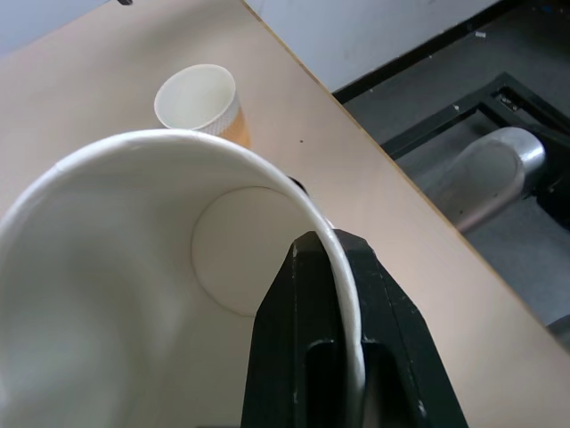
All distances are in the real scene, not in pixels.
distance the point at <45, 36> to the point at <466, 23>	121.0 centimeters
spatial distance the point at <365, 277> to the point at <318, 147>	29.5 centimeters
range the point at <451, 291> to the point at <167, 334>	23.1 centimeters
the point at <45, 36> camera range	54.8 centimeters
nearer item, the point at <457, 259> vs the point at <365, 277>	the point at <365, 277>
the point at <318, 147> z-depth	35.0 centimeters
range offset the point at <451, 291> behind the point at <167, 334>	15.4 centimeters
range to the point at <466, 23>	115.6 centimeters
